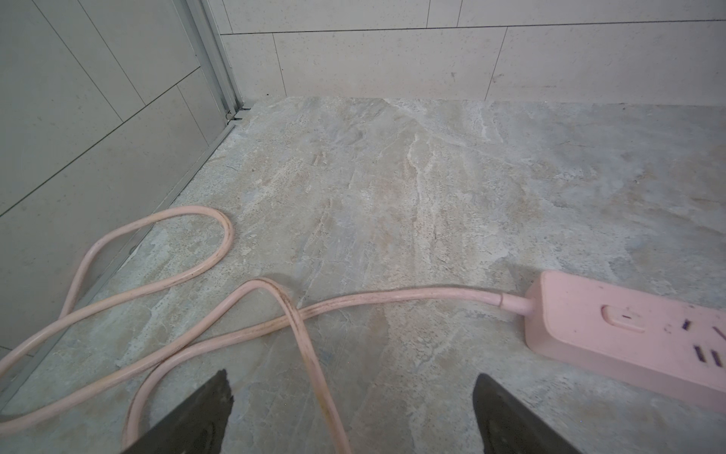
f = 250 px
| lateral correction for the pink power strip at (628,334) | right |
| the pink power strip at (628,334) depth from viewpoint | 14 cm |
